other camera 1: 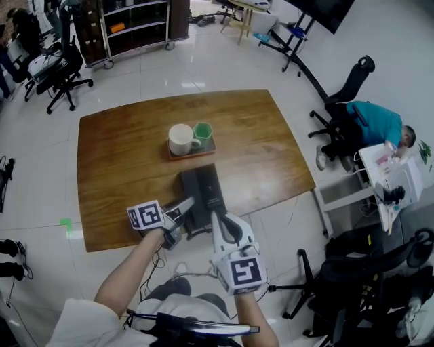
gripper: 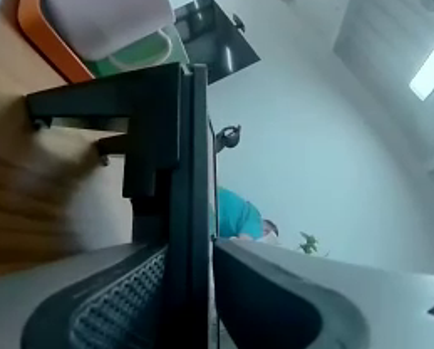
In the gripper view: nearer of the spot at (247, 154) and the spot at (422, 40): spot at (422, 40)
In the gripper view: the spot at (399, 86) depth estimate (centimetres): 237
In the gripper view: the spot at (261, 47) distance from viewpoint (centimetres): 320
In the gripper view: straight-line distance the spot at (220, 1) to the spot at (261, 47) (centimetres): 128
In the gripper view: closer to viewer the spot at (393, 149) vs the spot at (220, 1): spot at (393, 149)
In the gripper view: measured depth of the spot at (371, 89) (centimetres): 286
